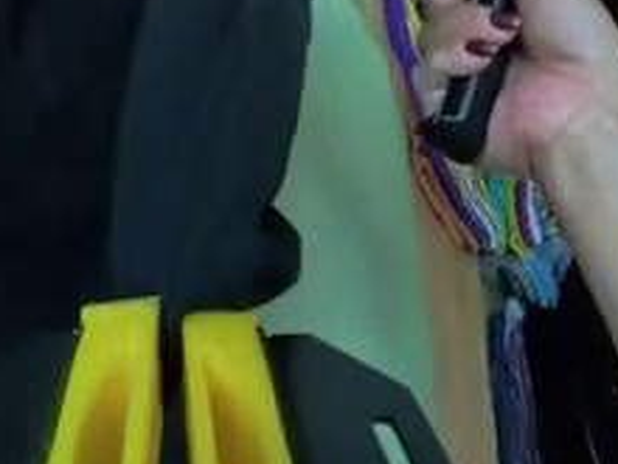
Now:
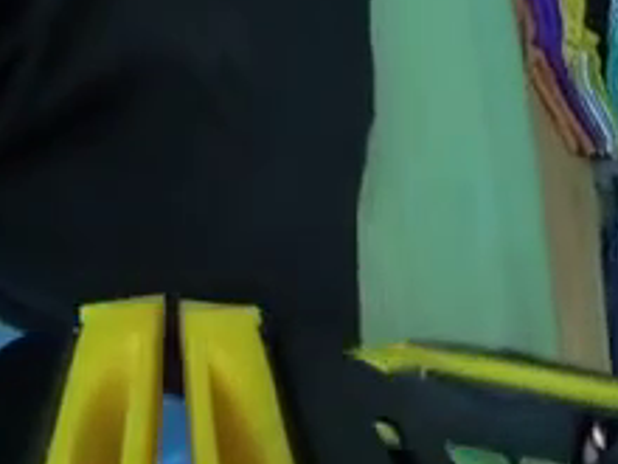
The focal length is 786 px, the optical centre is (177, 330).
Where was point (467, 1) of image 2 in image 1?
[352, 121]
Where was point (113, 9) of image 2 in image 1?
[15, 210]
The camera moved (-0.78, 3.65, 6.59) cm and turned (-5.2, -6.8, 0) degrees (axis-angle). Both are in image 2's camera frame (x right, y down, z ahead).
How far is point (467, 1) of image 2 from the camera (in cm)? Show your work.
Match in image 1: (352, 121)
Lens distortion: too large to triangulate
Estimated depth: about 87.5 cm
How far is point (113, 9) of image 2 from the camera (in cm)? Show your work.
Match in image 1: (15, 210)
Lens distortion: too large to triangulate
Estimated depth: about 29.1 cm
